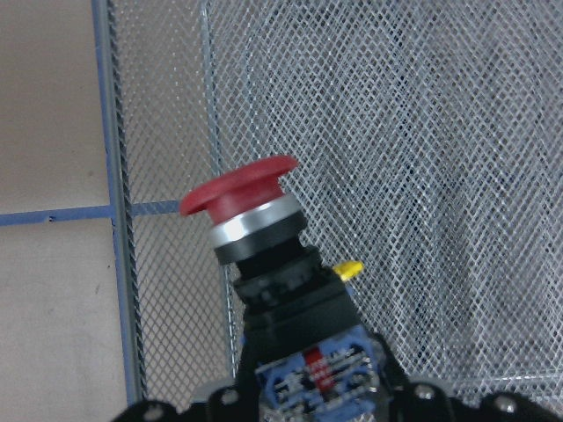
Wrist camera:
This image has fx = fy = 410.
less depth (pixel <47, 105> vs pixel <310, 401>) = pixel <310, 401>
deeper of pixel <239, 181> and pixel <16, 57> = pixel <16, 57>
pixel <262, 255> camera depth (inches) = 6.5
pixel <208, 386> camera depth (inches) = 6.5
